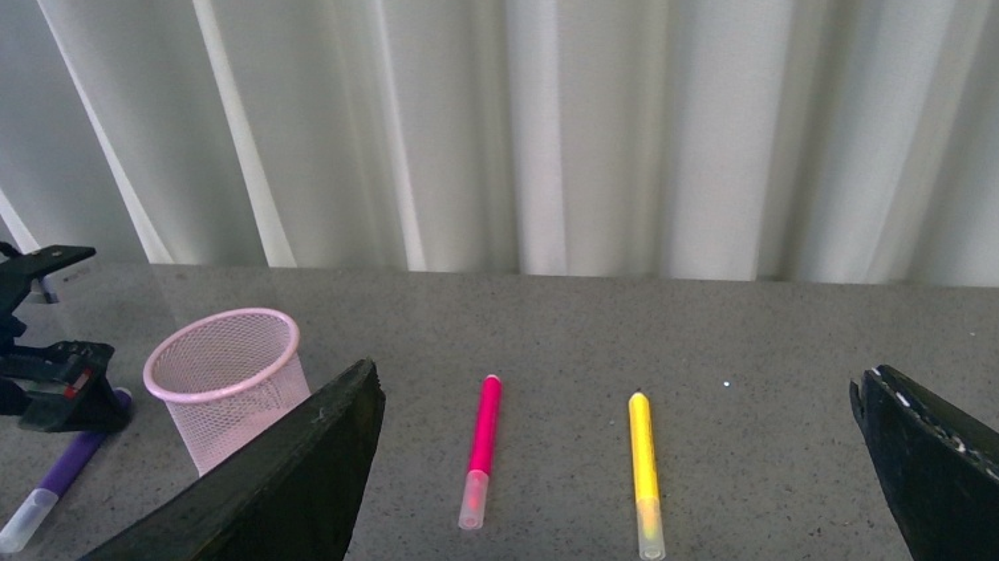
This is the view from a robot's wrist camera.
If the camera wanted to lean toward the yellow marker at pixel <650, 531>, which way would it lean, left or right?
right
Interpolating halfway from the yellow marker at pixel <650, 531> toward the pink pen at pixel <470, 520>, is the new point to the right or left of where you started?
left
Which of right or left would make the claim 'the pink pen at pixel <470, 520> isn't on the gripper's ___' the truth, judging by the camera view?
right
